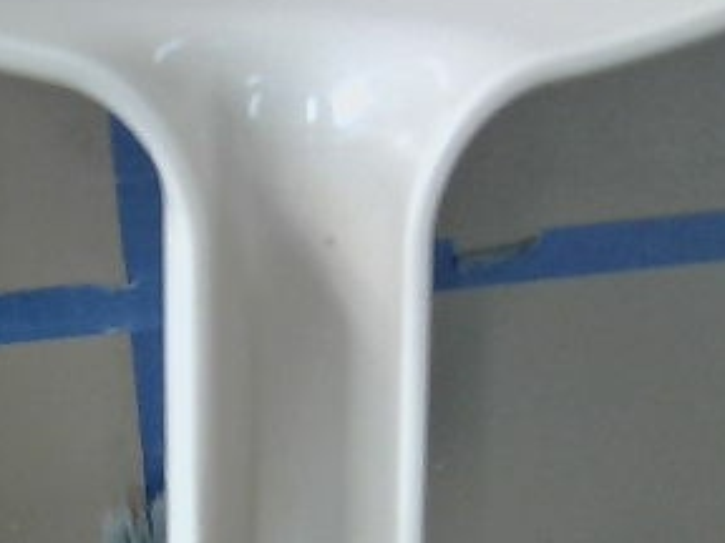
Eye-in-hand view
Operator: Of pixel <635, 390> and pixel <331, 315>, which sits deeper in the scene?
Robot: Pixel <635, 390>.
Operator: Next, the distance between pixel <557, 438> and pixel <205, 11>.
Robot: 0.117 m.
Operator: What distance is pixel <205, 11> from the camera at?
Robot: 0.161 m.
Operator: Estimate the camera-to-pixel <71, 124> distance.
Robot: 0.196 m.
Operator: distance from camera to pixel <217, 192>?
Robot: 0.152 m.
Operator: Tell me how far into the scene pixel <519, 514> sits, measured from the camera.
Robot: 0.238 m.
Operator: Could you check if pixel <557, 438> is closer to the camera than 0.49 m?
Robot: Yes.
